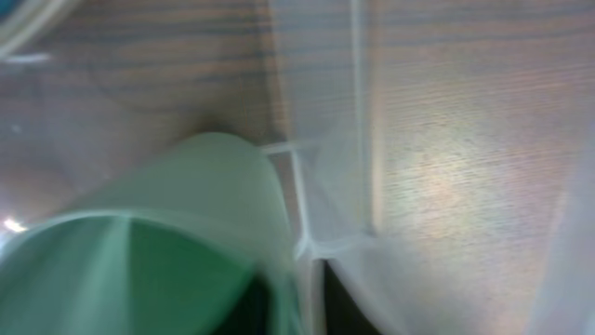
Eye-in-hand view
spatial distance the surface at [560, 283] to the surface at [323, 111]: 252 mm
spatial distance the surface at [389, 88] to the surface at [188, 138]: 107 mm
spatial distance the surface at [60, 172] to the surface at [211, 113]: 82 mm
